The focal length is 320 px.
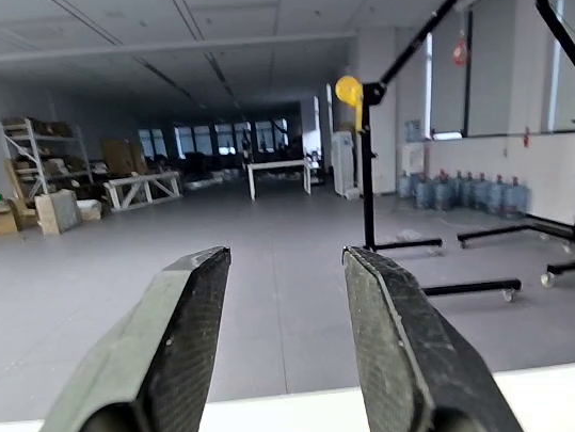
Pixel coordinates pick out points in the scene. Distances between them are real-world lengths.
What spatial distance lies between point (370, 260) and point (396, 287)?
13mm

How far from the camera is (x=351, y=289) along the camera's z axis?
0.295 ft

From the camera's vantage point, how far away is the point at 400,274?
73mm

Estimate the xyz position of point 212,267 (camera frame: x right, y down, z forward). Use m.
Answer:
(-0.019, 0.013, 0.082)

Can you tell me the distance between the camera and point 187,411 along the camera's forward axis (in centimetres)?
6.7

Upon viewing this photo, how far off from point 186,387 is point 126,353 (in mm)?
16

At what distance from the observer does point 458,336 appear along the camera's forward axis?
5.9 cm

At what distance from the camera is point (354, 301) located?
3.41 inches

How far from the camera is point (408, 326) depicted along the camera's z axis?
0.060 meters

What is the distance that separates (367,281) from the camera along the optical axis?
0.077m

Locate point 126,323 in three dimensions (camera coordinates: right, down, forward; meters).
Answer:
(-0.031, 0.021, 0.062)

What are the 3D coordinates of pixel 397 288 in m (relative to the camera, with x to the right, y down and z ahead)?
(0.024, 0.016, 0.069)

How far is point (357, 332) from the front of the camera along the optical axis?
8.4 centimetres

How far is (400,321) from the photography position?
6.2cm
